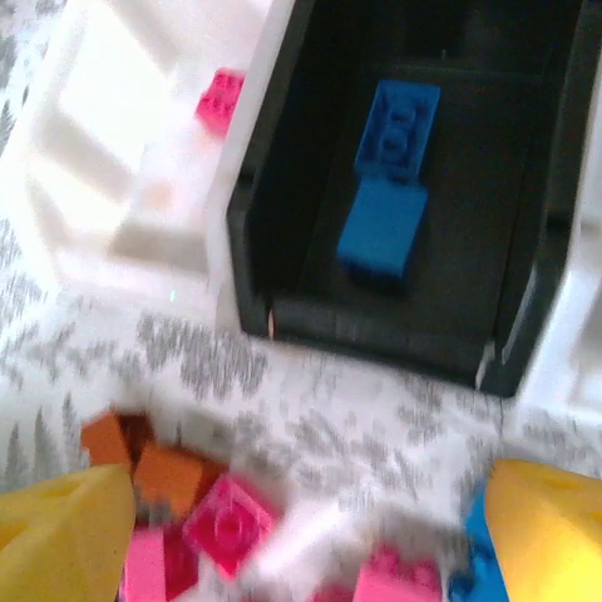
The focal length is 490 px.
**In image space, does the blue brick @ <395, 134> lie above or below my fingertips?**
In the shot, the blue brick @ <395, 134> is above the fingertips.

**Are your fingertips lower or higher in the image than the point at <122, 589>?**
The fingertips are higher in the image.

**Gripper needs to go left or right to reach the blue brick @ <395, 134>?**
Right.

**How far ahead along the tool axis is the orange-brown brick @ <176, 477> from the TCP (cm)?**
Roughly 9.5 centimetres ahead of the tips.

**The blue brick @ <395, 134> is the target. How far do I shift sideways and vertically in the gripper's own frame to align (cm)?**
It's 4.5 centimetres to the right and 4.4 centimetres up in the gripper's frame.

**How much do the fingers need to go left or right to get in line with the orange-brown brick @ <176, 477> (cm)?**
5.7 centimetres to the left or so.

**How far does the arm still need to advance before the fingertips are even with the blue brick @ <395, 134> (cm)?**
Approximately 18.1 centimetres.

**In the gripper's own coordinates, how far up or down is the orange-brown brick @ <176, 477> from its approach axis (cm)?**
Go 9.2 centimetres down.

